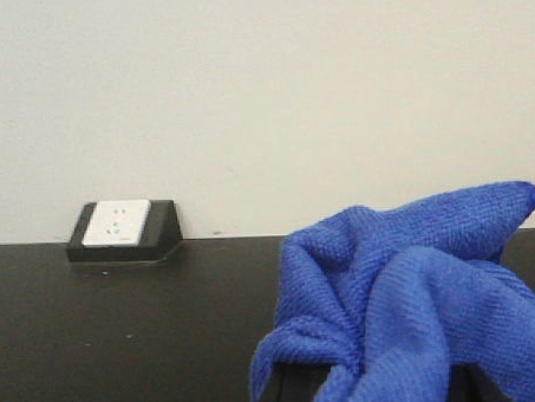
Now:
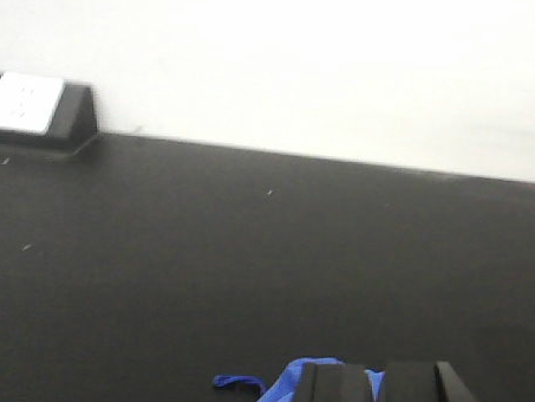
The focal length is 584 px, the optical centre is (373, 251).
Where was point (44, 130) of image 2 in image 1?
[136, 242]
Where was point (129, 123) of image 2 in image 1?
[208, 229]
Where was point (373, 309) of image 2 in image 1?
hidden
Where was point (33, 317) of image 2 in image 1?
[140, 392]
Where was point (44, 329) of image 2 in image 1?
[150, 401]
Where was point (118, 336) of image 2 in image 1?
[217, 399]
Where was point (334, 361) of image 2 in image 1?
hidden
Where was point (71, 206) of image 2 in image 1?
[164, 300]
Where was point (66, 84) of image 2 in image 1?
[152, 203]
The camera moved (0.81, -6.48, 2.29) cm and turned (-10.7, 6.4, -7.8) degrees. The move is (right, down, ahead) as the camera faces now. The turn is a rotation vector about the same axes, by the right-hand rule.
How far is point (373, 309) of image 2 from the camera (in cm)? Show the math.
Same point in image 1: hidden, so can't triangulate
Depth ≈ 59.9 cm
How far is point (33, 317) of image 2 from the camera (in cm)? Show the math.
Same point in image 1: (140, 392)
Lens distortion: small
Corrected for the turn = (140, 392) rotated by (10.7, -6.4, 7.8) degrees = (57, 247)
Shift in y = 247 - 317 = -70 px
Pixels from centre = 247 - 251 = -4 px
Depth = (focal length · move down - pixels from centre · move ahead) / shift = (584 · (-6.48) - (-4) · 2.29) / (-70) = (-3784.32 - (-9.16)) / (-70) = -3775.16 / (-70) = 53.9 cm
